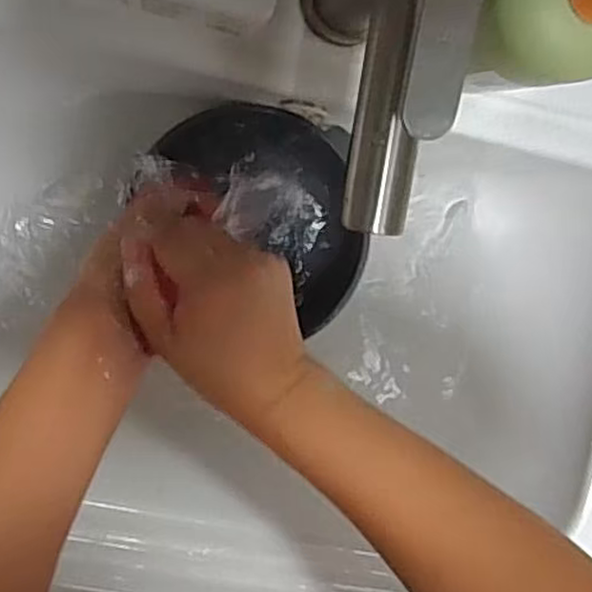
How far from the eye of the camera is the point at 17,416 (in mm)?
315

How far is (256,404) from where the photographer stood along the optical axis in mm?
350

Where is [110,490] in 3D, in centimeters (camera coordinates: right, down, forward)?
(-12.1, 12.6, 45.0)

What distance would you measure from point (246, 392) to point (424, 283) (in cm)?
26.1

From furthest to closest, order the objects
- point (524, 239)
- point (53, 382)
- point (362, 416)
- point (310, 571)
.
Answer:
point (524, 239) > point (310, 571) > point (362, 416) > point (53, 382)

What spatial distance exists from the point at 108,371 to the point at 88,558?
0.140 metres

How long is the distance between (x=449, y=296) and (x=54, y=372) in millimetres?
334

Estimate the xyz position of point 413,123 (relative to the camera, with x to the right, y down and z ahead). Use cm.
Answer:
(4.5, -6.7, 26.9)

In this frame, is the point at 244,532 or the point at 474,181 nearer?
the point at 244,532

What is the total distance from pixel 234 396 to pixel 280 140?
216 mm

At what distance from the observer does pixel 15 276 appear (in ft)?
1.576

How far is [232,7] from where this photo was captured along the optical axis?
0.332m

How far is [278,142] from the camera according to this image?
19.33 inches

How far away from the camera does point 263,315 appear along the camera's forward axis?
0.347 metres

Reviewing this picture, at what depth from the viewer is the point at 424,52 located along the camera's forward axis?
0.261 meters

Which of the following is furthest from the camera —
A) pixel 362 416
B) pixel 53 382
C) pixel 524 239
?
pixel 524 239

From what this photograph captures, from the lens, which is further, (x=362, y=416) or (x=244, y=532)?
(x=244, y=532)

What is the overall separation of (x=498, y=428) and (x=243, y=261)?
0.950 ft

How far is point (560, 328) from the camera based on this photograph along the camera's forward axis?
523mm

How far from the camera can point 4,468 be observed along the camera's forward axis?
299mm

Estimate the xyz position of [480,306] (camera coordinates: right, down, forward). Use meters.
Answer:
(0.140, 0.007, 0.556)

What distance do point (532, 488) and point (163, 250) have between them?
33.9 cm

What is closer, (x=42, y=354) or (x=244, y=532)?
(x=42, y=354)
